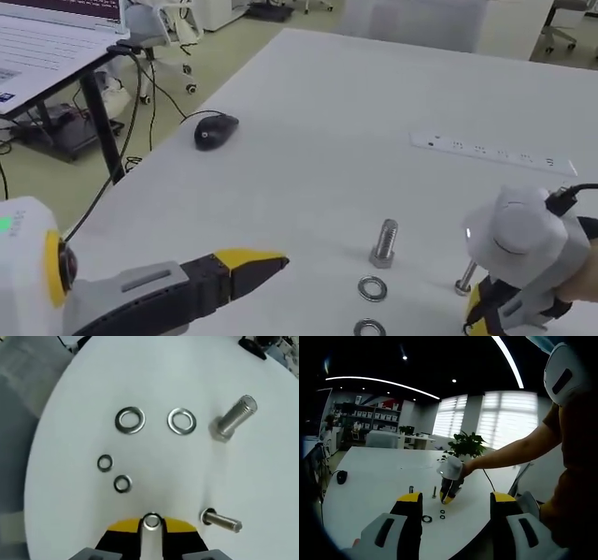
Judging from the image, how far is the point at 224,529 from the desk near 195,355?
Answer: About 281 mm.
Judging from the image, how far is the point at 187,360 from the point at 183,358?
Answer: About 11 mm.
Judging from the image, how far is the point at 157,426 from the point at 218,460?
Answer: About 81 mm.
